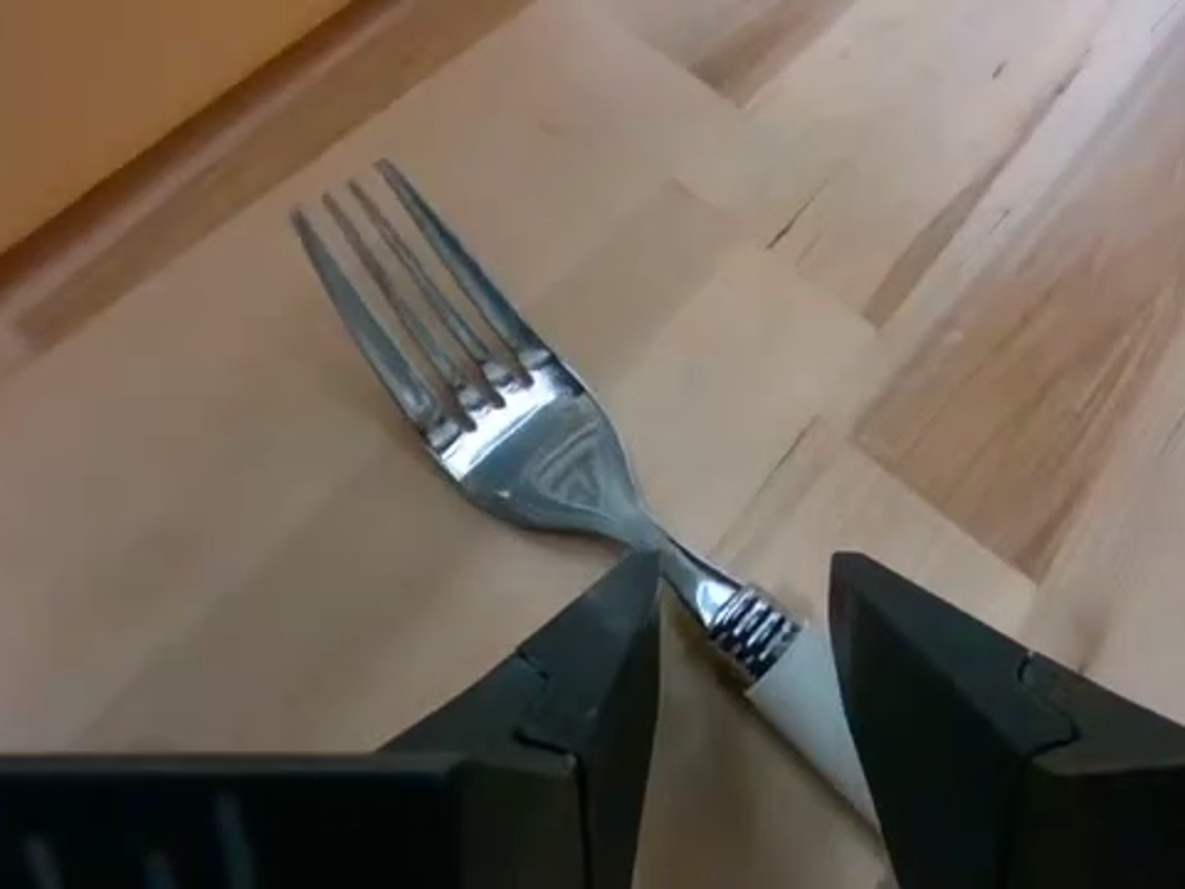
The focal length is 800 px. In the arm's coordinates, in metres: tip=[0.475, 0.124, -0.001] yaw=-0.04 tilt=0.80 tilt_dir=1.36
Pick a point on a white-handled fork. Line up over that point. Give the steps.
White-handled fork: pixel (504, 445)
Going straight down, the gripper lands at: (752, 593)
Gap right in the picture: about -0.035 m
Gap up in the picture: about 0.020 m
Picture right, in the arm's axes = (cos(yaw), sin(yaw)) = (cos(-0.04), sin(-0.04)) = (0.999, -0.040)
Picture up, in the arm's axes = (-sin(yaw), cos(yaw)) = (0.040, 0.999)
Move = gap right * picture right + gap up * picture up = -0.035 * (0.999, -0.040) + 0.020 * (0.040, 0.999) = (-0.034, 0.021) m
Goal = tip + move = (0.475, 0.124) + (-0.034, 0.021) = (0.441, 0.145) m
Distance to move = sqrt((-0.034)^2 + 0.021^2) = 0.040 m
Already lined up (within 0.02 m)? 0.040 >= 0.02, so no
